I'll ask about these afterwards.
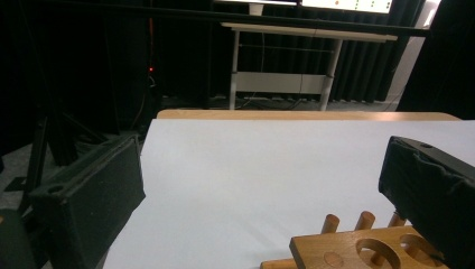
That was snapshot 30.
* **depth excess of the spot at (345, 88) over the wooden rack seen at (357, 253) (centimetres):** 230.1
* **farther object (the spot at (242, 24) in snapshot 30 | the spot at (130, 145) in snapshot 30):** spot at (242, 24) in snapshot 30
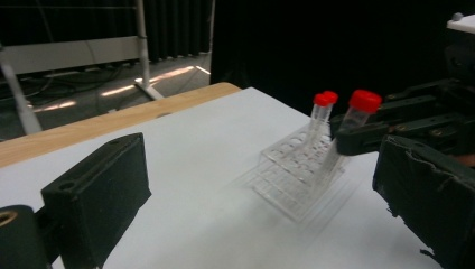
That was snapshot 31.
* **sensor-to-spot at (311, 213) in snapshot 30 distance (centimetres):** 27.8
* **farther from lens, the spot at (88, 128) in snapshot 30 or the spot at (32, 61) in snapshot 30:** spot at (88, 128) in snapshot 30
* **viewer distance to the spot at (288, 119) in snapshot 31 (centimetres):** 54.5
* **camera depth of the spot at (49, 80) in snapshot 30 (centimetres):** 111.0
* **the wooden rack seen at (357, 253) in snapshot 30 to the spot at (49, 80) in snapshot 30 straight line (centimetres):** 138.0
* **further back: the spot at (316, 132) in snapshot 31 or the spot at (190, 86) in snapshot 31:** spot at (190, 86) in snapshot 31
